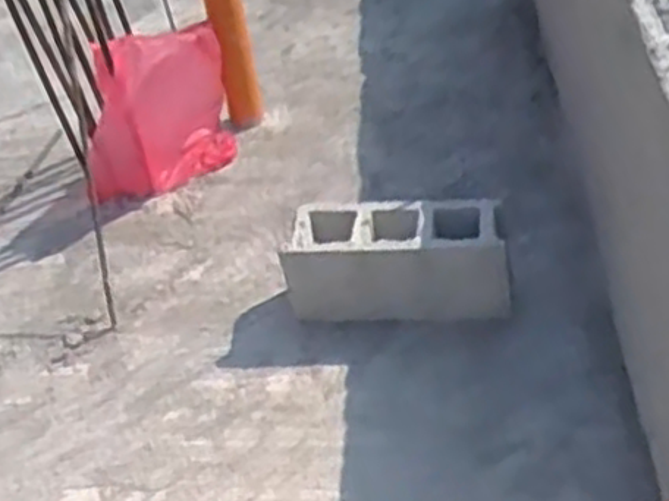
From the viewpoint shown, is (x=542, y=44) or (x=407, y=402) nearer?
(x=407, y=402)

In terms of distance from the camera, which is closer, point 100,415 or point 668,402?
point 668,402

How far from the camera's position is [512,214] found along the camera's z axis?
71.19 inches

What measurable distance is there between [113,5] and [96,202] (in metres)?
0.766

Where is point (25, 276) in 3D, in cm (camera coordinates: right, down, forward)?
(-58.0, 4.8, 183.2)

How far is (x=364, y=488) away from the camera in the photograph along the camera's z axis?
1.430m

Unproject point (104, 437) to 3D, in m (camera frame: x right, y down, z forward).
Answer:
(-0.367, 0.301, 1.548)

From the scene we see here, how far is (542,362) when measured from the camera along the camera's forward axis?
4.968 ft

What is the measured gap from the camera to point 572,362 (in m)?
1.488

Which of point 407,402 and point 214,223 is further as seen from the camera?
point 214,223

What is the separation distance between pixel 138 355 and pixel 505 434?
64.5 centimetres

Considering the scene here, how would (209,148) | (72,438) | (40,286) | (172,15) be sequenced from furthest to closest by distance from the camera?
(172,15), (209,148), (40,286), (72,438)

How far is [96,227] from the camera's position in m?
1.873

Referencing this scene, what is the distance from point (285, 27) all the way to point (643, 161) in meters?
1.205

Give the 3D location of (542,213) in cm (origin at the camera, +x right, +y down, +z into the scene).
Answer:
(40.1, -7.2, 176.8)

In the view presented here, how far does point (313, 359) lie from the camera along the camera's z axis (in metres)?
1.626

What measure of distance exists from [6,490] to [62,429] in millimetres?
122

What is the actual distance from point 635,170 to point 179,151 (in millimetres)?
934

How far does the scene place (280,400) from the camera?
1544 mm

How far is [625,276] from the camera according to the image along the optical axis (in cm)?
143.6

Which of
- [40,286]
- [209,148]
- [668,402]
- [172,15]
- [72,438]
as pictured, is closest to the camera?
[668,402]

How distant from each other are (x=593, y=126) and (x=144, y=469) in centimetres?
100.8

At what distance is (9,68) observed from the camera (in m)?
2.397
